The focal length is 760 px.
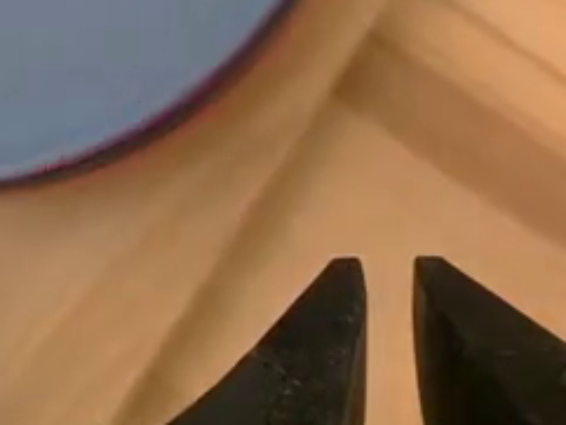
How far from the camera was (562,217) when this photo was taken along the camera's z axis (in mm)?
248

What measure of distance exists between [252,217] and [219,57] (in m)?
0.085

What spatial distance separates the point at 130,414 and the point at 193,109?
0.395ft

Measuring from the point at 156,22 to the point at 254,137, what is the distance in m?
0.046

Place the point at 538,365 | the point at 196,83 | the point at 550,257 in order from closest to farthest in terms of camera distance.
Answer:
the point at 538,365
the point at 196,83
the point at 550,257

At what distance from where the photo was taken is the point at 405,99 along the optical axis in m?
0.256

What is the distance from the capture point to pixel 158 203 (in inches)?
8.76

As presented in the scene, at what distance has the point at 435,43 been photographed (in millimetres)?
256

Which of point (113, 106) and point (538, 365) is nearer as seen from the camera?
point (538, 365)

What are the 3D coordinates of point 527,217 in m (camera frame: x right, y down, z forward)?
(0.081, 0.001, 0.249)

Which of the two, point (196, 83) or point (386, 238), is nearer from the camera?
point (196, 83)

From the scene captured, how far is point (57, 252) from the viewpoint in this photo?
226 mm

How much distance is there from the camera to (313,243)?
0.845 ft

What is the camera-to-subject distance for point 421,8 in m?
0.257

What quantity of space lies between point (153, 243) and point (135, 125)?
4.7cm

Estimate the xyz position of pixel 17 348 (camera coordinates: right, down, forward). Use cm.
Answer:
(-7.6, 3.9, 22.8)

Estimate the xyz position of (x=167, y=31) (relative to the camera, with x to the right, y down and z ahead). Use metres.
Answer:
(-0.029, -0.046, 0.191)

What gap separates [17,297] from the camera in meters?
0.228

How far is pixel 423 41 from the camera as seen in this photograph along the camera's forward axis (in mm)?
256

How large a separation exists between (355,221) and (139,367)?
84 millimetres

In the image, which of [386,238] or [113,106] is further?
[386,238]

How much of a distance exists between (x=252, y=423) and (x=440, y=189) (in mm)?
200

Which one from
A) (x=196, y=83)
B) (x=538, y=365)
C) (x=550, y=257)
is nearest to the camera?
(x=538, y=365)
